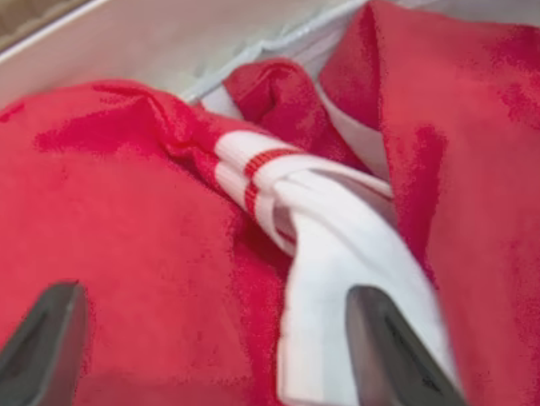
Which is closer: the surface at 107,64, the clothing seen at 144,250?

The clothing seen at 144,250.

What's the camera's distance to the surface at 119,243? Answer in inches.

Approx. 4.8in.

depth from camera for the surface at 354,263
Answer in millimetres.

Approx. 131mm.

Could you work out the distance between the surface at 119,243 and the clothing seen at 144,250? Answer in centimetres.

Approx. 0.5cm.

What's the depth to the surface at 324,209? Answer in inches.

Approx. 5.3in.

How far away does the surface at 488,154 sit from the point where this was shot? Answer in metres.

Approx. 0.144m.

